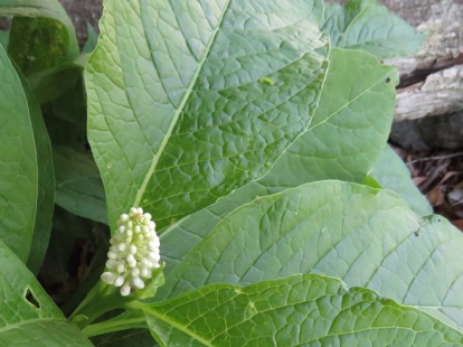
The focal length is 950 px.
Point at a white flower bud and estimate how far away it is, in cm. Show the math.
Pixel: (132, 252)
Opposite edges: (123, 294), (141, 209)
Size in the image = sqrt((141 - 123)^2 + (294 - 209)^2) = 87 px
Actual size: about 4.3 cm
Distance = focal length * actual size / size in the image = 950 * 4.3 / 87 = 47.0 cm
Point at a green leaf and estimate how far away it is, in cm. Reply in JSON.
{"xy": [360, 258], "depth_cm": 51.1}
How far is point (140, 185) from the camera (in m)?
0.502
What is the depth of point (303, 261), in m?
0.507
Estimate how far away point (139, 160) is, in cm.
49.7
